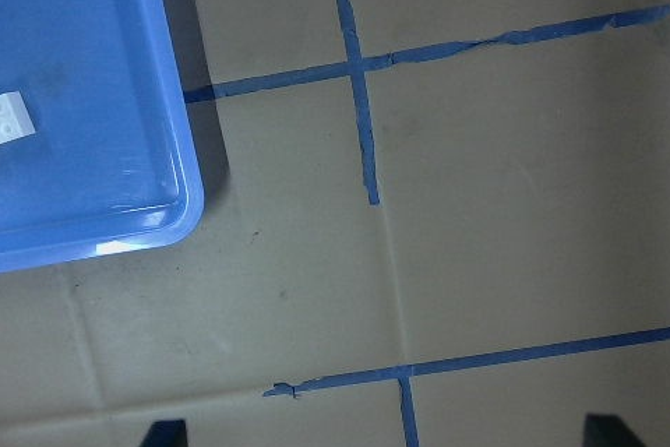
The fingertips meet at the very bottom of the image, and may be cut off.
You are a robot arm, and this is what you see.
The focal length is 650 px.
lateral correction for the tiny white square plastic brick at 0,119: left
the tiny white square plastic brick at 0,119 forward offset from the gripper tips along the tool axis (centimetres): 30.6
